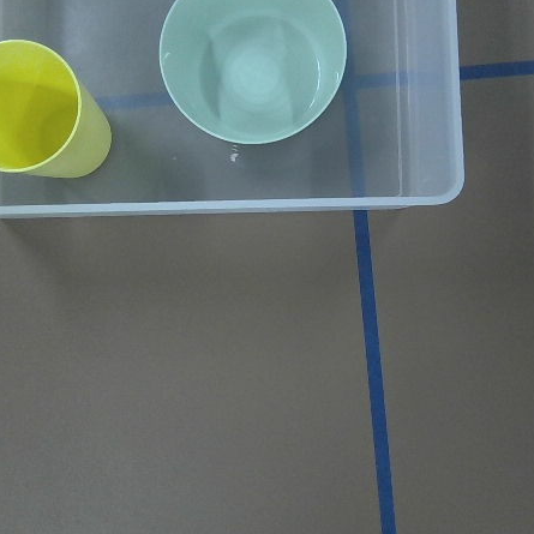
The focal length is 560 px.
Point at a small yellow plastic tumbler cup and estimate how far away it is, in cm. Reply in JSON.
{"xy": [23, 117], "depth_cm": 37.6}
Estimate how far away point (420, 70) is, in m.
0.365
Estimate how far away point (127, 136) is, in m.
0.402
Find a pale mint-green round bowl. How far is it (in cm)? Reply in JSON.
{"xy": [252, 53], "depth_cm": 40.2}
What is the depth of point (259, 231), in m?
0.398
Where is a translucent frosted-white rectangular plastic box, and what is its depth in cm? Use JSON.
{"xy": [383, 149], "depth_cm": 40.0}
